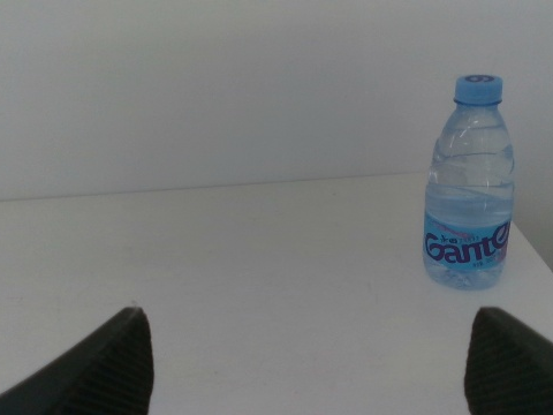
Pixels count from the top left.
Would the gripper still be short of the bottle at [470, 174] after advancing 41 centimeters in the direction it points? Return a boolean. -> false
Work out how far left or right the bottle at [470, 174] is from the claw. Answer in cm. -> right by 12.9
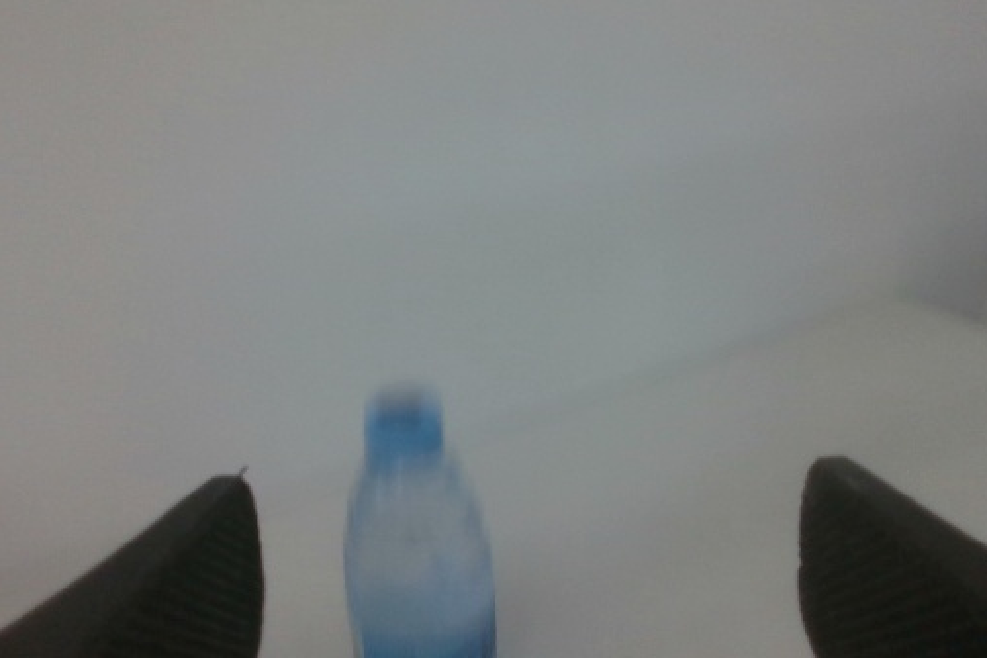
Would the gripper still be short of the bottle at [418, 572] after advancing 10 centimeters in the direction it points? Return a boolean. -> true
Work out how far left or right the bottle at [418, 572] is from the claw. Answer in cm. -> left by 3.7
